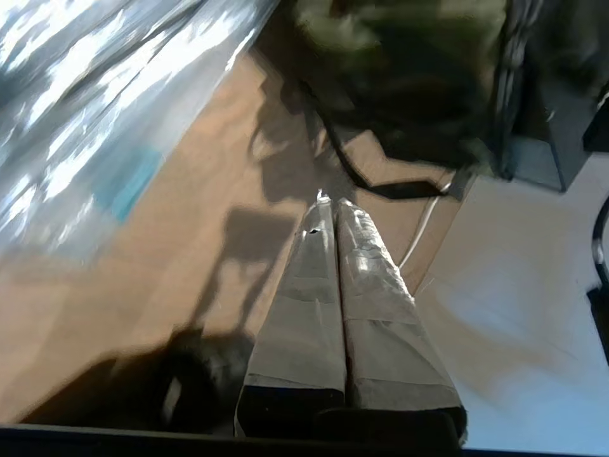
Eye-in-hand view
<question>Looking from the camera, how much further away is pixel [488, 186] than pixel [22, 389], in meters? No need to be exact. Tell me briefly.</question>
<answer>Along the optical axis, pixel [488, 186] is offset behind pixel [22, 389] by 0.64 m.</answer>
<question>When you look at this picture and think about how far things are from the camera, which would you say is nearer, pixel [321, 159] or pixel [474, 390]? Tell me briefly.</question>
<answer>Between pixel [474, 390] and pixel [321, 159], the nearer to the camera turns out to be pixel [321, 159].</answer>
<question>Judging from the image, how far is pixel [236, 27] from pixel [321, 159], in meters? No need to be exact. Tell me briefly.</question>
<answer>The 3D distance between pixel [236, 27] and pixel [321, 159] comes to 0.29 m.</answer>
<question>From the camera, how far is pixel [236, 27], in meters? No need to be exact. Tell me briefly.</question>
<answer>Seen from the camera, pixel [236, 27] lies at a depth of 0.44 m.</answer>
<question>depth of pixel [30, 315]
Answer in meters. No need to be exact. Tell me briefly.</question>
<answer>Pixel [30, 315] sits 0.44 m from the camera.</answer>
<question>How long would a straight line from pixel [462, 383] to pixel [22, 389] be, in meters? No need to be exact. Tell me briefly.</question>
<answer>The distance of pixel [462, 383] from pixel [22, 389] is about 0.92 m.</answer>
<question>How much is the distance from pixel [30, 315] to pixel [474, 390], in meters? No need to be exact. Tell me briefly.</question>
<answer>As the crow flies, pixel [30, 315] to pixel [474, 390] is 0.94 m.</answer>
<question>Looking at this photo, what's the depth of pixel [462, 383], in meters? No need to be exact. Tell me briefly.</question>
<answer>From where the picture was taken, pixel [462, 383] is about 1.02 m away.</answer>
